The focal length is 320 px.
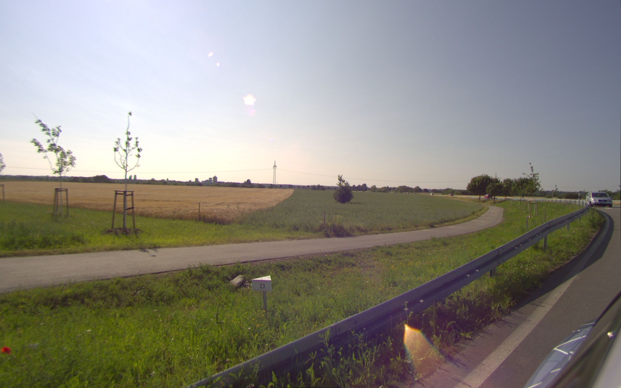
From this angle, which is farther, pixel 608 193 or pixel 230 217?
pixel 608 193

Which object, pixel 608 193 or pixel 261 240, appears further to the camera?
pixel 608 193

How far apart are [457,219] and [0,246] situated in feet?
119

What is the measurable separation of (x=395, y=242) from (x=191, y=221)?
11.5m

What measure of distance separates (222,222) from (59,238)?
9476 millimetres

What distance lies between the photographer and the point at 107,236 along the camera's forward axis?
1246 centimetres

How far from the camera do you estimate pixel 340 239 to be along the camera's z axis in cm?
1493

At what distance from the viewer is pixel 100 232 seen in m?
13.2

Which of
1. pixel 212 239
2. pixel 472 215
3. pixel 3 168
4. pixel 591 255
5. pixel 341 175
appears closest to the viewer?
pixel 591 255

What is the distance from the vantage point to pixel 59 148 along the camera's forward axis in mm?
19360

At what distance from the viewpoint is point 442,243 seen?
15.2 m

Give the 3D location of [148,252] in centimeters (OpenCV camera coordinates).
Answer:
(-463, 174, 941)

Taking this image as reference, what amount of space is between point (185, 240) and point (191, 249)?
183 cm

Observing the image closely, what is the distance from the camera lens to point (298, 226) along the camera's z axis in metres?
18.0

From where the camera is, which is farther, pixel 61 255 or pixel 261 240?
pixel 261 240

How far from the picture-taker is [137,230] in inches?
539

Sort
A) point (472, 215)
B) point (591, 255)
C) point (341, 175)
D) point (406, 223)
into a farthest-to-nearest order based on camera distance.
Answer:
point (341, 175)
point (472, 215)
point (406, 223)
point (591, 255)

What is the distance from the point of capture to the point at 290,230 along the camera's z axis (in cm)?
1665

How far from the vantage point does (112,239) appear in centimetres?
1159

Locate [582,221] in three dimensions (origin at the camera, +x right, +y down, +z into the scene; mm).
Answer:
(11554, 1264, 13418)

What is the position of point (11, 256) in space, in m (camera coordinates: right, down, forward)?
(-7.63, 1.66, 8.30)

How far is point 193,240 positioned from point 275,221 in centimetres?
647

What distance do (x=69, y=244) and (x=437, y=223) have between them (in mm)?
27533
